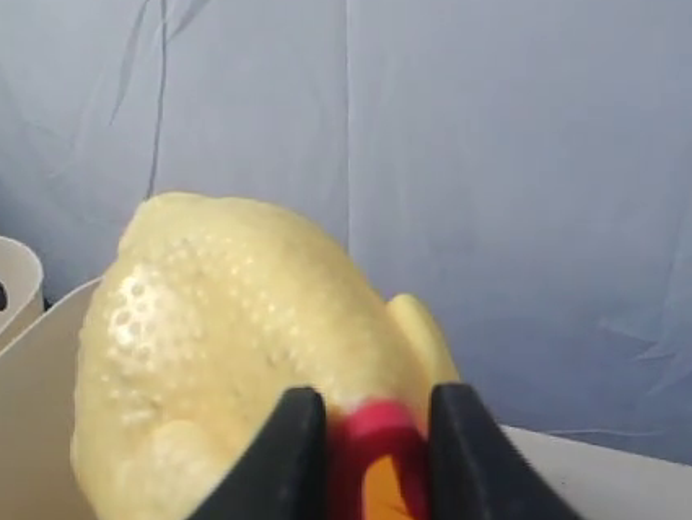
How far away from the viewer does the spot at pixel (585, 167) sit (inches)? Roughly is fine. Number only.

21

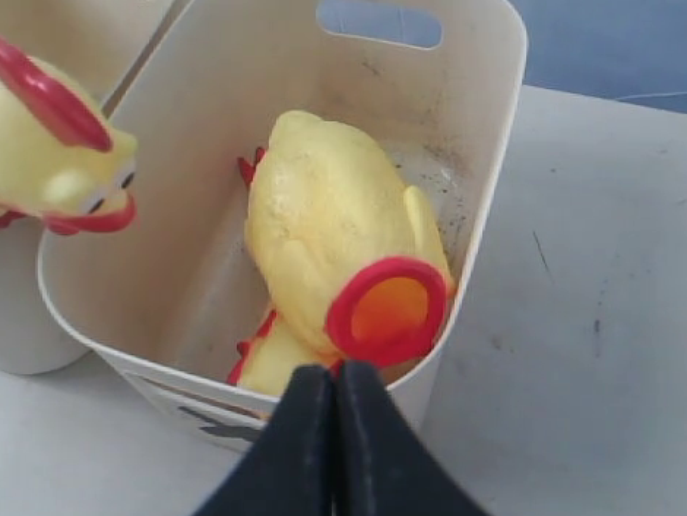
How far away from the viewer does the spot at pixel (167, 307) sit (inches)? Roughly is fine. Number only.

16

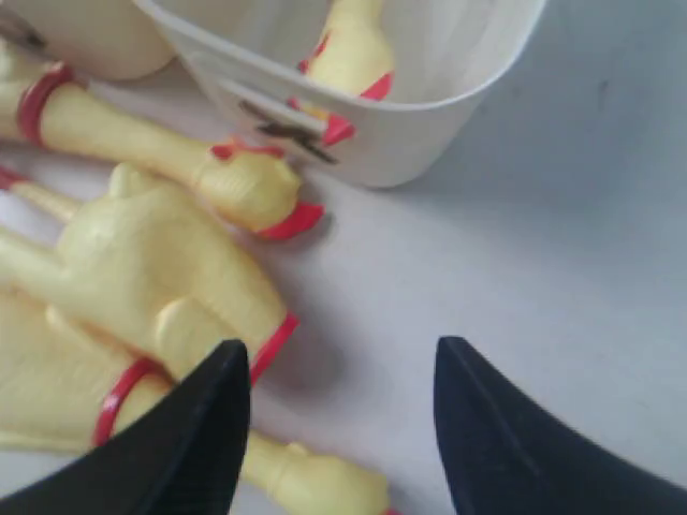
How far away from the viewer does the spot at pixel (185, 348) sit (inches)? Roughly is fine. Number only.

10

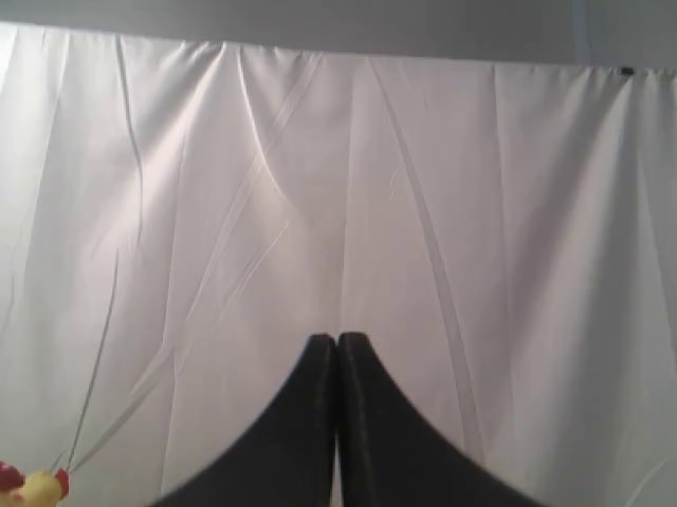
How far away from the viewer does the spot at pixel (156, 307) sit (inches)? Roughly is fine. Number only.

33

